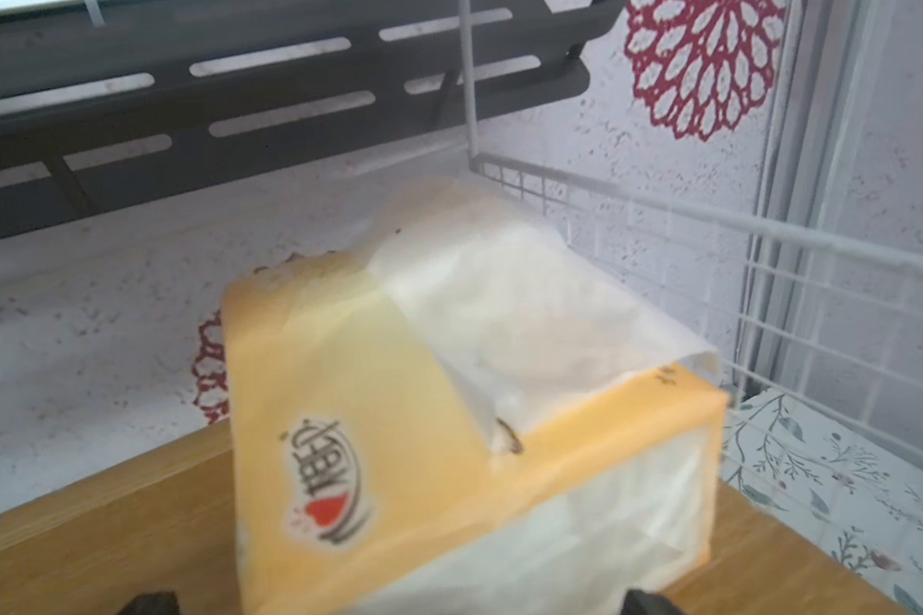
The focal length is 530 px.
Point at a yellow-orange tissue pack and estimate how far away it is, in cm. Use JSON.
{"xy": [479, 413], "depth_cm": 11.0}
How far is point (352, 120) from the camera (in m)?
0.234
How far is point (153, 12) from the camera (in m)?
0.236
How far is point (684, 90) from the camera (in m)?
0.425
